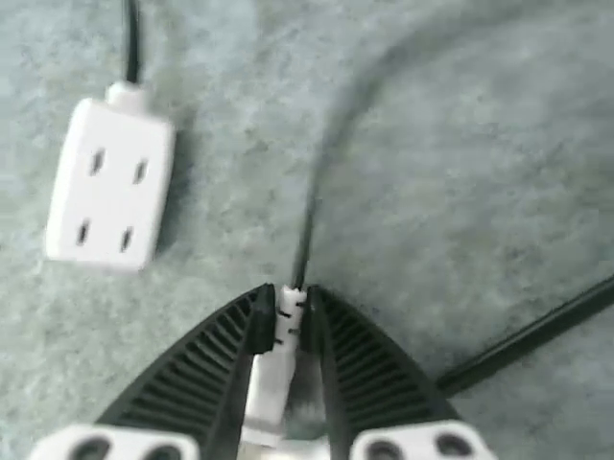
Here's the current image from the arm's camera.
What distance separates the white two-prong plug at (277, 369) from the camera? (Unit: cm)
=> Approximately 13.0 centimetres.
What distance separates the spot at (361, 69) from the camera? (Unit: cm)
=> Approximately 14.8 centimetres.
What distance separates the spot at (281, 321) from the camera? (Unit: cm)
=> Approximately 12.8 centimetres.
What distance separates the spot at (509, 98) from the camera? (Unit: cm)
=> Approximately 12.6 centimetres.
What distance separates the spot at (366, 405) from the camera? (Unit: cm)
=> Approximately 8.5 centimetres.
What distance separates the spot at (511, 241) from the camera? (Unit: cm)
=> Approximately 12.4 centimetres.
